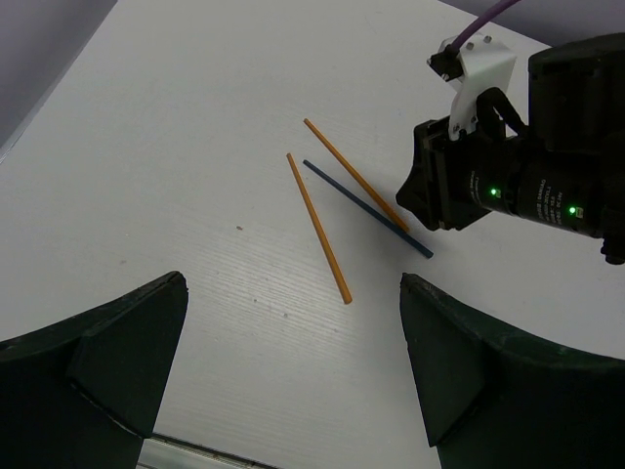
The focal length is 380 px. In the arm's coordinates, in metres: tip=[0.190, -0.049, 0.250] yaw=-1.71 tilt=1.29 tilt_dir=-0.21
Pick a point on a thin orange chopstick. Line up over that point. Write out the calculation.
Thin orange chopstick: at (330, 258)
Going straight down, the gripper lands at: (242, 350)
Gap right in the picture: about 0.087 m
Gap up in the picture: about 0.099 m
Picture right, in the arm's axes = (cos(yaw), sin(yaw)) = (cos(-1.71), sin(-1.71)) = (-0.139, -0.990)
Picture up, in the arm's axes = (-sin(yaw), cos(yaw)) = (0.990, -0.139)
Move = gap right * picture right + gap up * picture up = 0.087 * (-0.139, -0.990) + 0.099 * (0.990, -0.139) = (0.086, -0.100) m
Goal = tip + move = (0.190, -0.049) + (0.086, -0.100) = (0.276, -0.149) m
Distance to move = sqrt(0.086^2 + (-0.100)^2) = 0.132 m
Lined up to begin with (within 0.02 m)? 0.132 >= 0.02, so no
